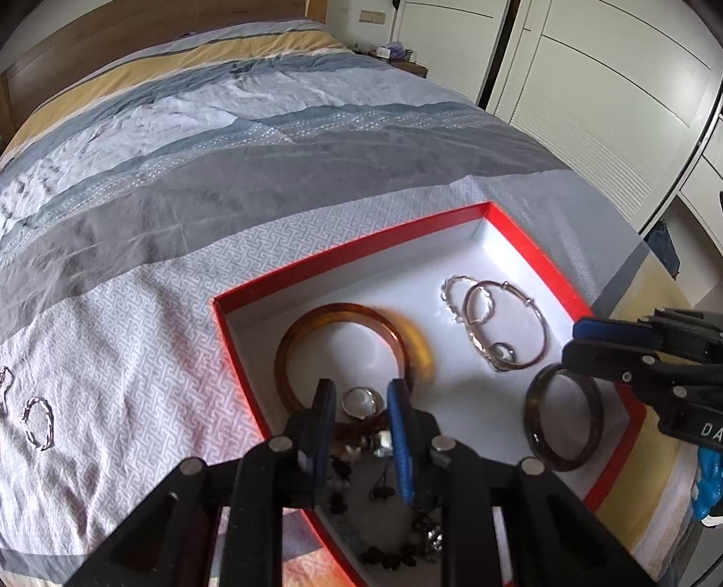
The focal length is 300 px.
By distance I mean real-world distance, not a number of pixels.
the spot at (x=500, y=87) distance from the spot at (x=446, y=82) - 34.3 centimetres
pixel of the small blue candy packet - not found
nearer of the spot at (x=329, y=419) and the spot at (x=239, y=338) - the spot at (x=329, y=419)
red box pixel - (x=346, y=248)
